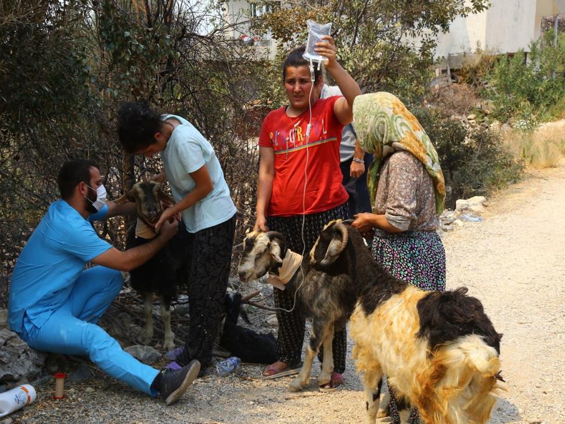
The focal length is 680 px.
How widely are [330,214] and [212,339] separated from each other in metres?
1.27

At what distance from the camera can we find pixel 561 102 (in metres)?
20.5

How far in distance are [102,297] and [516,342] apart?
3.47 meters

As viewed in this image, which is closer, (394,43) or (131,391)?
(131,391)

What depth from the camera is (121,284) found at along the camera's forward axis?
5.10 metres

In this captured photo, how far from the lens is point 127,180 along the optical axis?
6.42 metres

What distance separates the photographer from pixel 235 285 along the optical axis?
23.6 feet

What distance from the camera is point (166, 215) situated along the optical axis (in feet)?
15.3

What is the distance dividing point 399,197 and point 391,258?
442 mm

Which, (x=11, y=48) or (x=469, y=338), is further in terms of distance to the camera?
(x=11, y=48)

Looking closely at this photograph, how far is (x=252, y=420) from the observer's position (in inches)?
175

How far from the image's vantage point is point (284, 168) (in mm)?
4708

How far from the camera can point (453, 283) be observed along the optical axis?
761 cm

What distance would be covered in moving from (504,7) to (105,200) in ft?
95.8

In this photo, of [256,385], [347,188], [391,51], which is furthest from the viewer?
[391,51]

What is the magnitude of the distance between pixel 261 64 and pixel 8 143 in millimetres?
3088

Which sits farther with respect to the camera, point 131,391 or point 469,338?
point 131,391

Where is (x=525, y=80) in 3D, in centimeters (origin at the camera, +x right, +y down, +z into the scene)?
(734, -398, 2071)

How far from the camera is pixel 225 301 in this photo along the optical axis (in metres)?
5.46

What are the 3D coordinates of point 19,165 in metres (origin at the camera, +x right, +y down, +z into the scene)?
(-2.34, -0.42, 5.99)

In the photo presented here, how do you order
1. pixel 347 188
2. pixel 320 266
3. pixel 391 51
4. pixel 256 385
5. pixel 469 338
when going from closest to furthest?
pixel 469 338, pixel 320 266, pixel 256 385, pixel 347 188, pixel 391 51

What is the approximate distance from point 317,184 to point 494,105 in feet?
54.6

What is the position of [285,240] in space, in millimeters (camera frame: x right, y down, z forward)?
(22, 199, 4736)
